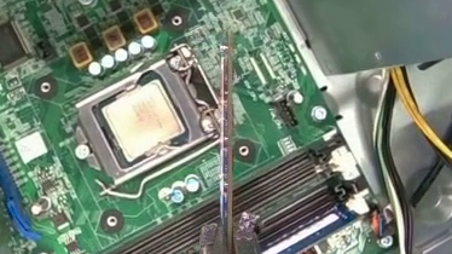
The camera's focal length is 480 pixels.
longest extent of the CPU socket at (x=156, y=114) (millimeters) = 68
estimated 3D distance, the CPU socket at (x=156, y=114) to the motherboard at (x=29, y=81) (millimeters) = 67
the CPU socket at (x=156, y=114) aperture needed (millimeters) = 46
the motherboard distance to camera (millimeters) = 244
